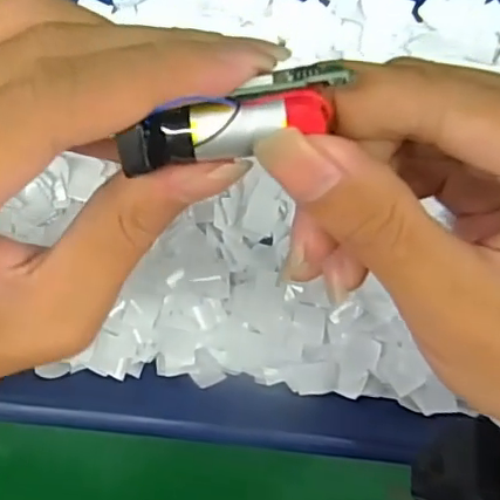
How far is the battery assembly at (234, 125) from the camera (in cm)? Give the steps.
Endpoints: (116, 153), (351, 79)
Physical size: about 5.3 cm
Size in the image = sqrt((351 - 116)^2 + (153 - 79)^2) = 246 px
Focal length: about 650 px
Distance from the camera = focal length * physical size / size in the image = 650 * 5.3 / 246 = 14.0 cm
